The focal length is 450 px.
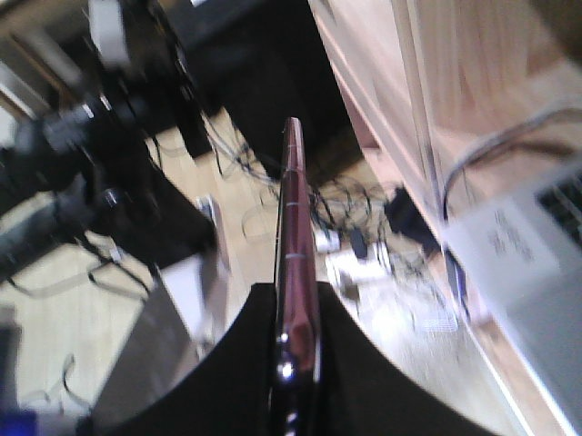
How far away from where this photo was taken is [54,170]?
42.0 centimetres

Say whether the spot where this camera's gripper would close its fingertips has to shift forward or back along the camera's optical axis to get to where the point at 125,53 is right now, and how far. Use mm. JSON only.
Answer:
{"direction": "forward", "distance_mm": 253}

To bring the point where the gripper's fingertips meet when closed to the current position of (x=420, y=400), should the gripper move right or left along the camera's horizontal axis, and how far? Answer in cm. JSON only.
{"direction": "right", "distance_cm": 1.9}

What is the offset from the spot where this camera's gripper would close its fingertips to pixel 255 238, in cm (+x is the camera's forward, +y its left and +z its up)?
(137.5, 12.2, -8.2)

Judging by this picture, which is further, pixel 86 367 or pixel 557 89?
pixel 86 367

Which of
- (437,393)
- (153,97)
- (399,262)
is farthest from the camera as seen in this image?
(399,262)

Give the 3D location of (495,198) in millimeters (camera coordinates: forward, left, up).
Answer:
(453, -202, 7)

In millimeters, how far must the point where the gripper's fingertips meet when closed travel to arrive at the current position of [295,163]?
50

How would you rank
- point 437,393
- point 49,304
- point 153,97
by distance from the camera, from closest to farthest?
point 153,97, point 437,393, point 49,304

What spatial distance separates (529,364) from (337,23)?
24.50 inches

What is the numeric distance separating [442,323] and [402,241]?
25.3cm

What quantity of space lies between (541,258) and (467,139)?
155 mm

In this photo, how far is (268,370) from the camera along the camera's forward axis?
7.6 centimetres

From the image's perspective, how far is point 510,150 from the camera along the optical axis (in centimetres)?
47.0

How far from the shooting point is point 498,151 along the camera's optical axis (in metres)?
0.47

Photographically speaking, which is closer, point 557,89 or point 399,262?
point 557,89

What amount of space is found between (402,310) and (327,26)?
74.0 centimetres

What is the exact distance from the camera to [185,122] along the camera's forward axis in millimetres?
413

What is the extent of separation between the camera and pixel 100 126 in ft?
1.33

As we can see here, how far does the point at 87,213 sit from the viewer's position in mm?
443

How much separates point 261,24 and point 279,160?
465 mm

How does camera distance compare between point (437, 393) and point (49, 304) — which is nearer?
point (437, 393)

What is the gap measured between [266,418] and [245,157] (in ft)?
5.51

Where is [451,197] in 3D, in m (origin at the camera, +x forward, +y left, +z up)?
(0.560, -0.196, 0.009)

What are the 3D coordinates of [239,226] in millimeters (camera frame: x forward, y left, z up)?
(1544, 182, -75)

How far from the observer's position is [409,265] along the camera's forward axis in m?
1.26

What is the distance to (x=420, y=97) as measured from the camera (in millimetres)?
499
